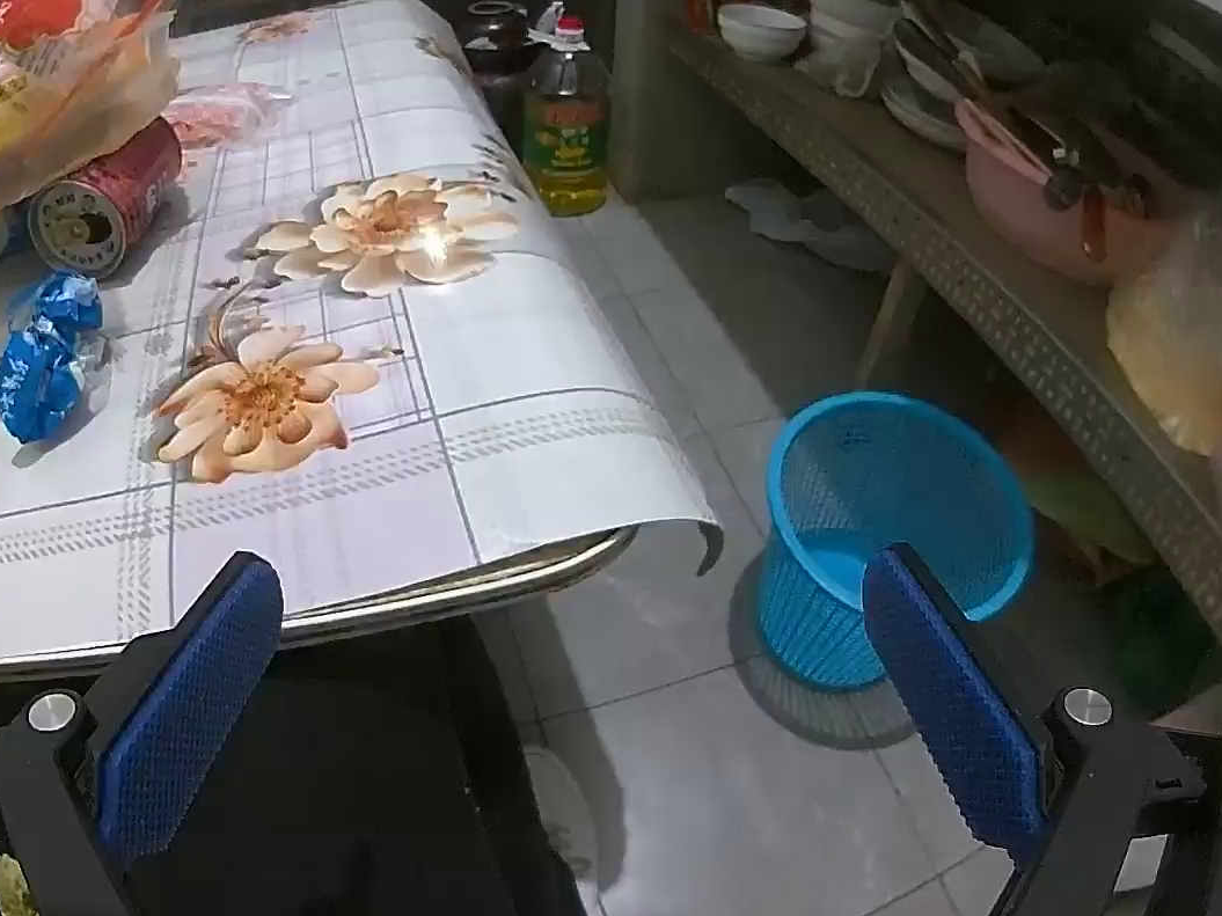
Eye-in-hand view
### Planning a pinch grasp on the oil bottle: how wide is it?
5.8 inches

### distance camera the oil bottle
45.3 inches

